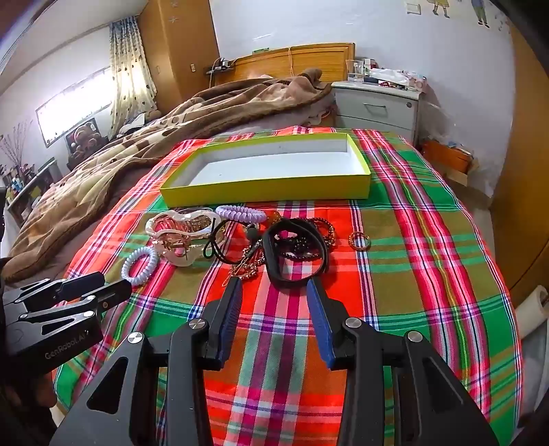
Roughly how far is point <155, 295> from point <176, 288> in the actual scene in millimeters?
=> 24
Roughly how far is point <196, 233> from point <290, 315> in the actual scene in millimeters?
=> 112
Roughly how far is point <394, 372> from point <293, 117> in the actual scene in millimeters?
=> 832
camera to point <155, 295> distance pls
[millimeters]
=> 174
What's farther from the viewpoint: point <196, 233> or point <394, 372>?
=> point <196, 233>
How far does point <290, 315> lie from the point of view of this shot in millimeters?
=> 150
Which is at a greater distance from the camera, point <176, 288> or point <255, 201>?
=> point <255, 201>
